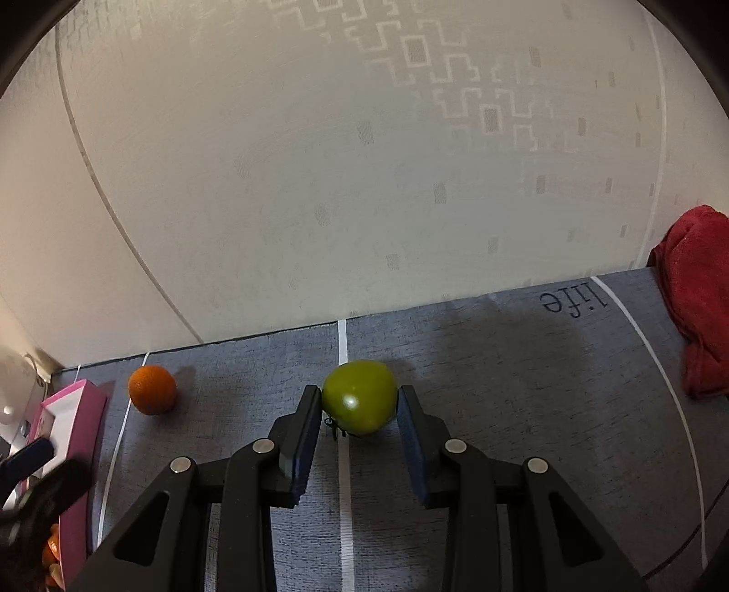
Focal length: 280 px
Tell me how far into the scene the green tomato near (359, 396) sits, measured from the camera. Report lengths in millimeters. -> I'd estimate 106 mm.
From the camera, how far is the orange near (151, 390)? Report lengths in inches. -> It's about 6.8 in away.
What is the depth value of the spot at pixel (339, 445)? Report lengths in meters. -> Looks like 0.151 m.
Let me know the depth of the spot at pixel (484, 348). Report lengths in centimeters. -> Roughly 17.0 cm.
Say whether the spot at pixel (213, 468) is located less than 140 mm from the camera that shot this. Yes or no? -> yes
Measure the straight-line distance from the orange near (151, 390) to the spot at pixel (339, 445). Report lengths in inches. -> Straight line: 6.1 in.
